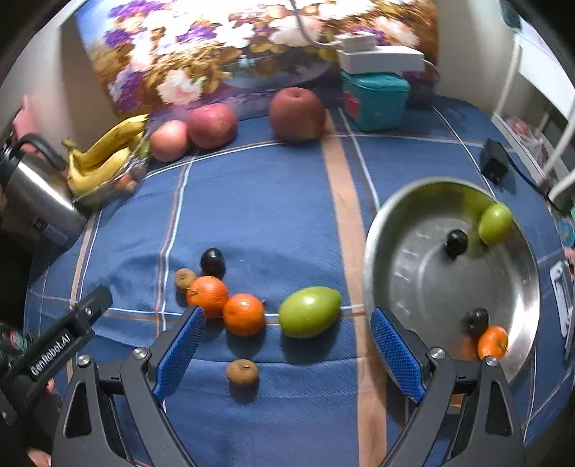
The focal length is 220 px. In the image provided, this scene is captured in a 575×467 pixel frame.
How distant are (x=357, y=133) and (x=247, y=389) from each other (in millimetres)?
342

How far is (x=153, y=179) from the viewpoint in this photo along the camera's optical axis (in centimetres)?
30.5

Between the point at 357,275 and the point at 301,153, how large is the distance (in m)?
0.17

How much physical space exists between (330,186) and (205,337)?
0.21m

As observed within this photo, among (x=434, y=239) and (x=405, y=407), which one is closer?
(x=405, y=407)

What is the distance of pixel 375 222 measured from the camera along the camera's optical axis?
0.18 metres

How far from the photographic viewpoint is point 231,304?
177 millimetres

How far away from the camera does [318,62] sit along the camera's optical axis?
0.817 ft

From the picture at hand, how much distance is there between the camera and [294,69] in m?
0.26

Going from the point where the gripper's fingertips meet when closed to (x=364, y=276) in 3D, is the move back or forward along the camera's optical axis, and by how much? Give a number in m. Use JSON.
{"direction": "forward", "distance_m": 0.036}

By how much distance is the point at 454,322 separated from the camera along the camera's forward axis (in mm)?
161

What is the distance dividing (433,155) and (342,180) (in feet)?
0.52

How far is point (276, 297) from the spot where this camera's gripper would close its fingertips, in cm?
7.2

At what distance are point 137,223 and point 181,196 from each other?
0.271 ft

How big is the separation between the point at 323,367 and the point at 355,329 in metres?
0.04

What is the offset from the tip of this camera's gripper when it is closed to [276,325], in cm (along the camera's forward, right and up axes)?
(6.0, -1.0, -3.4)

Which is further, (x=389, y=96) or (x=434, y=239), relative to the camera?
(x=389, y=96)

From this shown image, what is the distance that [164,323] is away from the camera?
20.4cm

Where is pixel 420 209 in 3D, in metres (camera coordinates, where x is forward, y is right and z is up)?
(0.202, 0.143, 0.040)

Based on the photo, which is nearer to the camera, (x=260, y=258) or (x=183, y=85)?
(x=260, y=258)

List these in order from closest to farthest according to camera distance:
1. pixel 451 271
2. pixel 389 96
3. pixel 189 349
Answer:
pixel 189 349 → pixel 451 271 → pixel 389 96

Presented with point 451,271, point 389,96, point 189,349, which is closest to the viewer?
point 189,349

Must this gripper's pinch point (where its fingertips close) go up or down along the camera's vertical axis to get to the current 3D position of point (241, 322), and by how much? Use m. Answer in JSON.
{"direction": "down", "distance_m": 0.025}

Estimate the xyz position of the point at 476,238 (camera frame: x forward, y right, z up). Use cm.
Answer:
(18.8, 22.5, 1.0)

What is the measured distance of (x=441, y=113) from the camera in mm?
287

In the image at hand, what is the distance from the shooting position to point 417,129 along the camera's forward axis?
0.27 meters

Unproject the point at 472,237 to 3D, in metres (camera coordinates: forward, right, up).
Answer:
(0.190, 0.218, 0.011)
